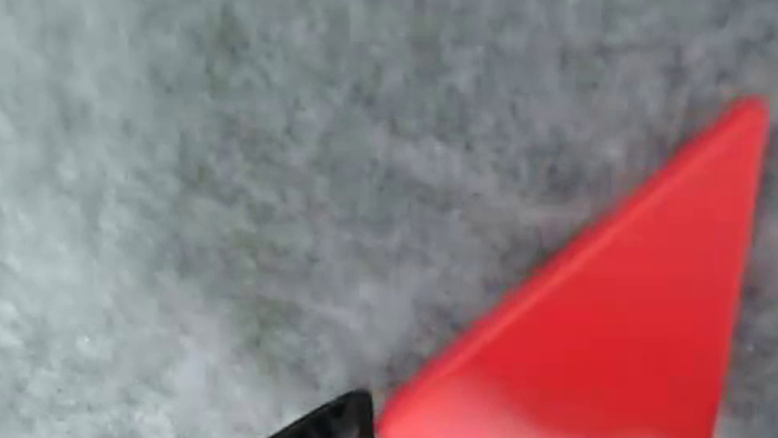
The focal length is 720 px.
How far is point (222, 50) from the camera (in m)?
0.10
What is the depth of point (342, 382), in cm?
11.8
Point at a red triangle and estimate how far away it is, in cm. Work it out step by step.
Pixel: (562, 422)
Edge pixels: (451, 346), (718, 394)
Size in the image = sqrt((718 - 451)^2 + (394 - 346)^2) = 271 px
Real size ≈ 3.8 cm
Depth = focal length * real size / size in the image = 720 * 3.8 / 271 = 10.1 cm
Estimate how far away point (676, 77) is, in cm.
9.2
